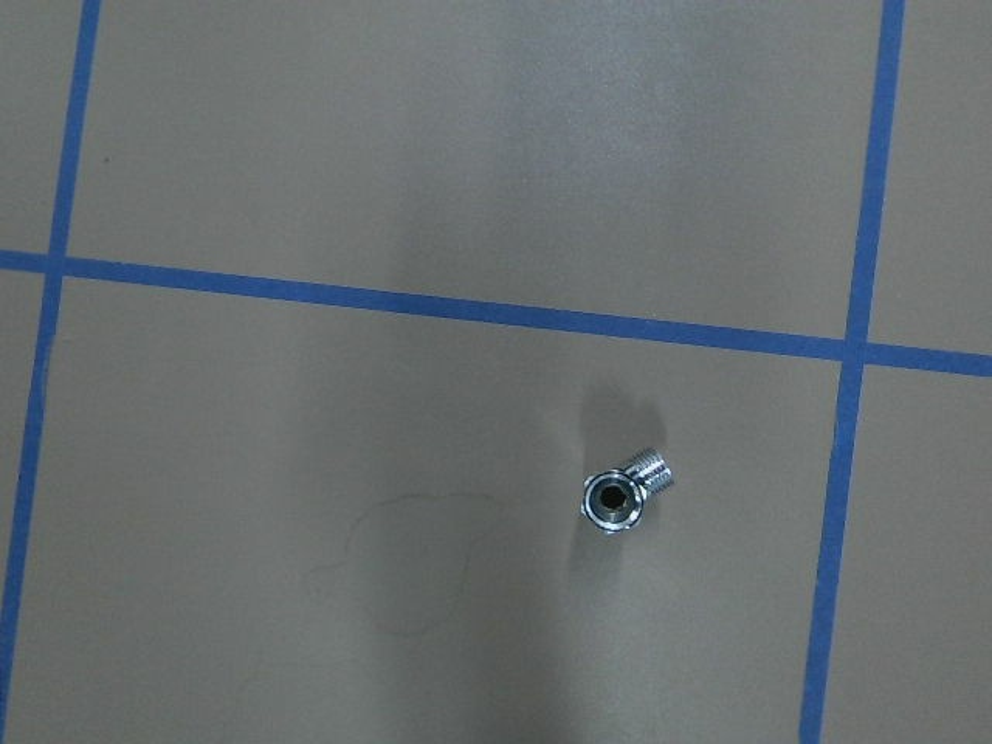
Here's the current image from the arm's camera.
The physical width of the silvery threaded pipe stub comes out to 2.2 cm.
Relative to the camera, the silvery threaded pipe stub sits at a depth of 30.1 cm.
